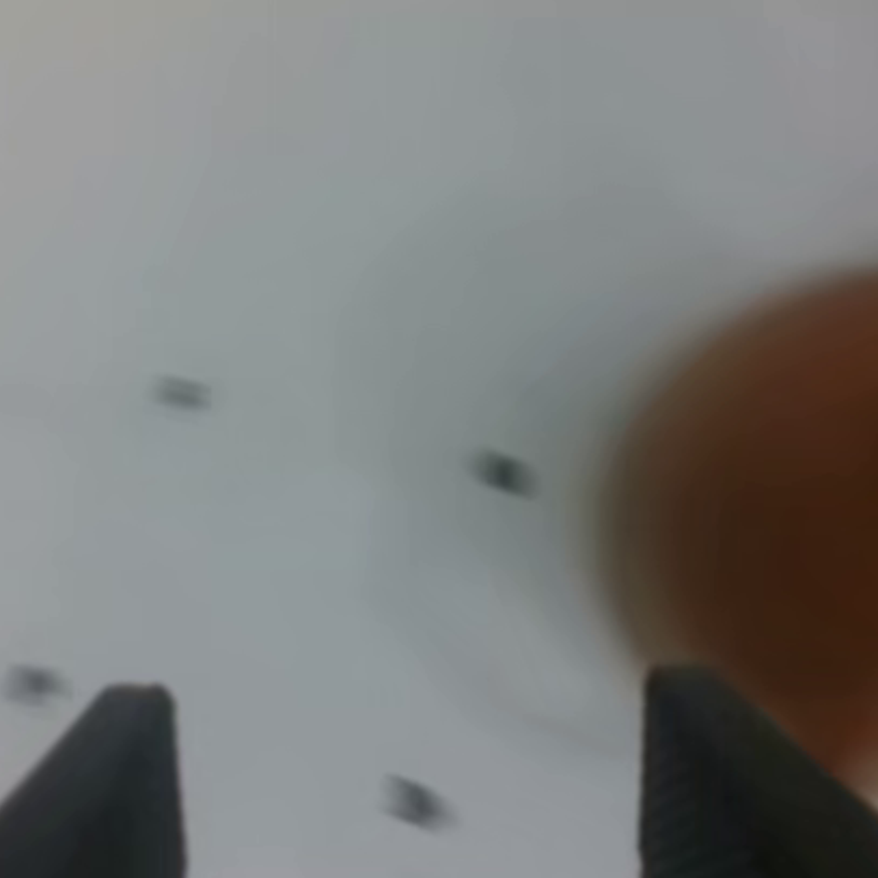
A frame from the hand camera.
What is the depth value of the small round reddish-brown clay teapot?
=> 27.5cm
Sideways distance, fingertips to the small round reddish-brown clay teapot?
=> 10.0cm to the right
